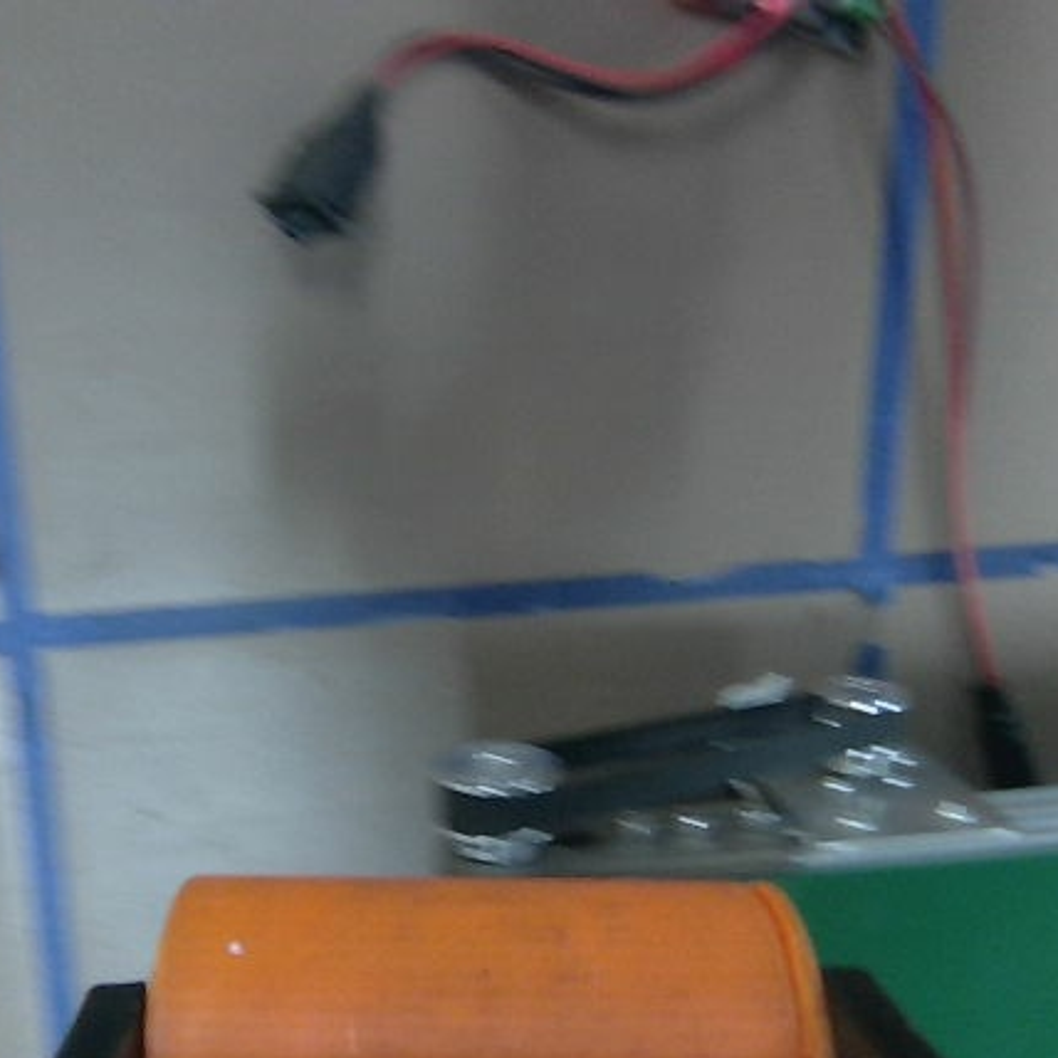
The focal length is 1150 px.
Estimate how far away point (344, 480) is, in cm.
31.4
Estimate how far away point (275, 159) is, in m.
0.29
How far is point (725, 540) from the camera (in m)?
0.32
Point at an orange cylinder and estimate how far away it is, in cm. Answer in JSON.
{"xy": [349, 1032], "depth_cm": 12.9}
